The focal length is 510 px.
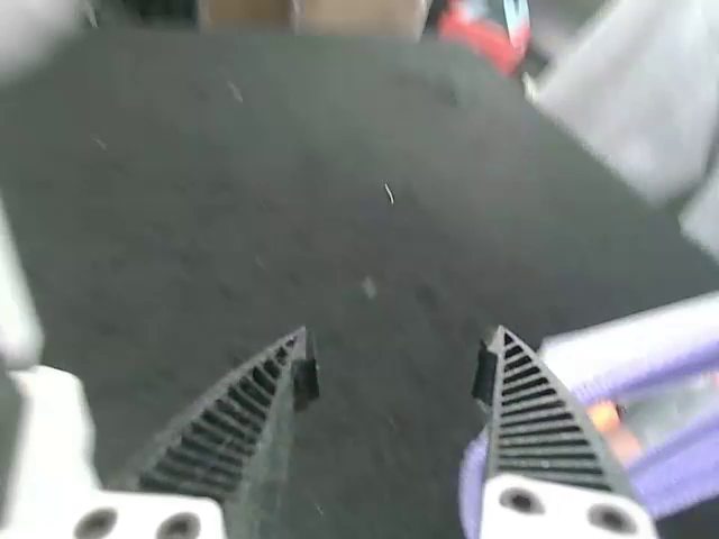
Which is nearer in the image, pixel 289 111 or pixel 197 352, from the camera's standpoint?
pixel 197 352

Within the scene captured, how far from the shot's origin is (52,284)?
11.53 inches

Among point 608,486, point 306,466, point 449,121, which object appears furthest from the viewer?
point 449,121

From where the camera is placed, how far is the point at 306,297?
0.325 meters

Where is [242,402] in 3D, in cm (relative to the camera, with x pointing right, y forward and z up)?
(-2.3, 10.5, -2.9)

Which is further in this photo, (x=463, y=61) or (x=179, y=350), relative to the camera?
(x=463, y=61)

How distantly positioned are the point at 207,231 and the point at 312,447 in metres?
0.166

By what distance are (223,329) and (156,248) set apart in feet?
0.252

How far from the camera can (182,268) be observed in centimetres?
32.1

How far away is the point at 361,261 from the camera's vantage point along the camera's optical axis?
0.357 meters

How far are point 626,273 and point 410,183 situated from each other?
0.615 ft

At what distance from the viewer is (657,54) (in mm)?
554

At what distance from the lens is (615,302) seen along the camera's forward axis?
380mm

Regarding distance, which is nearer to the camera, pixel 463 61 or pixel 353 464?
pixel 353 464

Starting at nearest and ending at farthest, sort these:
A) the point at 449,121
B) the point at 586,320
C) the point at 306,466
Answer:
the point at 306,466 < the point at 586,320 < the point at 449,121

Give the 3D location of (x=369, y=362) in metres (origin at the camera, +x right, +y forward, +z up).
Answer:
(0.009, 0.300, -0.059)

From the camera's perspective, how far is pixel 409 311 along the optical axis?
0.333m

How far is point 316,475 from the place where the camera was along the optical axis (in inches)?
9.80

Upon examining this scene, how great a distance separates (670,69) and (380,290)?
0.451m

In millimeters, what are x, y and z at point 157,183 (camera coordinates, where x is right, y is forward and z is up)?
(-143, 370, 58)

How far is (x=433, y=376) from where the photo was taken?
302 millimetres

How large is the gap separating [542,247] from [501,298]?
3.02 inches

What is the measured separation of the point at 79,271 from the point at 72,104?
18.3cm
